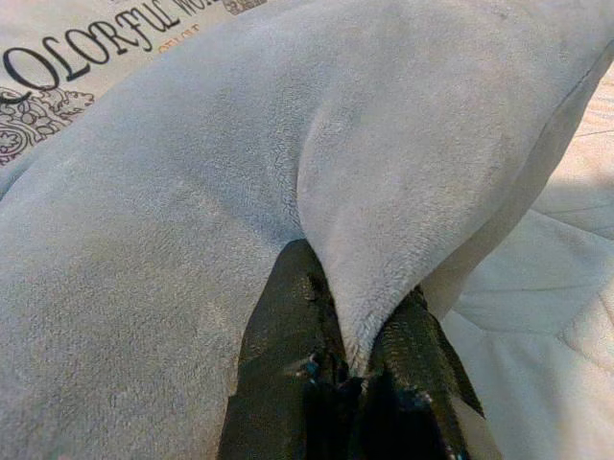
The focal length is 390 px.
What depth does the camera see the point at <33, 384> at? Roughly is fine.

About 69 millimetres.

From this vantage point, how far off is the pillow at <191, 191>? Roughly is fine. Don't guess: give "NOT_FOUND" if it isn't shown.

About 105 millimetres.

